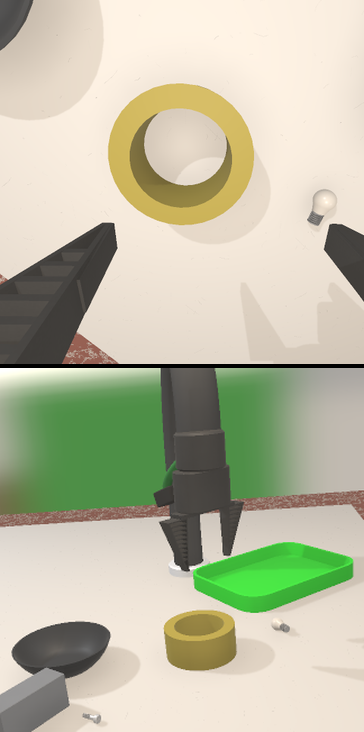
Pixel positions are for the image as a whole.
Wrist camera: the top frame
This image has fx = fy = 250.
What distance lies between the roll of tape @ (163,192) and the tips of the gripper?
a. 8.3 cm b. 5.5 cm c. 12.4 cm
c
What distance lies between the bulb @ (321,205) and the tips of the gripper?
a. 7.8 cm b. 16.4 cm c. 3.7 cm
b
